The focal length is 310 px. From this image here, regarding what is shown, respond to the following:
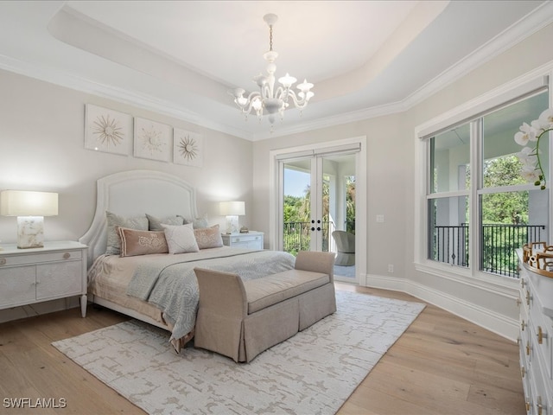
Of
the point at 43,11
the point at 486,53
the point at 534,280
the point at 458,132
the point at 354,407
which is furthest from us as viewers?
the point at 458,132

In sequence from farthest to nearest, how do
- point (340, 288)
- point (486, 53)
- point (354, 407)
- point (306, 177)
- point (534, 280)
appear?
point (306, 177) → point (340, 288) → point (486, 53) → point (354, 407) → point (534, 280)

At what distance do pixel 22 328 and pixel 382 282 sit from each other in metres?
4.26

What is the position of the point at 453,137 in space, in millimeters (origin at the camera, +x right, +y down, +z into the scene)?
(2057, -810, 3582)

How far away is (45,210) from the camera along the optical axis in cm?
301

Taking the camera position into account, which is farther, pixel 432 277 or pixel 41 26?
pixel 432 277

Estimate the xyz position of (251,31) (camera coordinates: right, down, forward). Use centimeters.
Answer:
(-26, -177, 310)

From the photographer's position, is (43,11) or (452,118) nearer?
(43,11)

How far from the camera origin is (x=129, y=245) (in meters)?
3.35

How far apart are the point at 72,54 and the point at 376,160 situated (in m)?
3.93

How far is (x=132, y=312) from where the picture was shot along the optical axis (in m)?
2.93

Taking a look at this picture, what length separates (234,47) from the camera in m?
3.40

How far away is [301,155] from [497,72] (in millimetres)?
3026

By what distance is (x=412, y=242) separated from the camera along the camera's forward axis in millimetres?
4145

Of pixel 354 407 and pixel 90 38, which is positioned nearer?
pixel 354 407

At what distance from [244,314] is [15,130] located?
120 inches

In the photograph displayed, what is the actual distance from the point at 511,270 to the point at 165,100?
453cm

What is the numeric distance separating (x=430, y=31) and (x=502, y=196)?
1656mm

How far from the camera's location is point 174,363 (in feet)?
7.36

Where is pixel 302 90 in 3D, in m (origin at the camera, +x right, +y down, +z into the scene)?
(0.26, -1.14, 2.99)

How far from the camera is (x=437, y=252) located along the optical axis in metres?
3.84

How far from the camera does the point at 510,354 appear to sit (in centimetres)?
240

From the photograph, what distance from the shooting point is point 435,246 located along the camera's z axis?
3877 millimetres
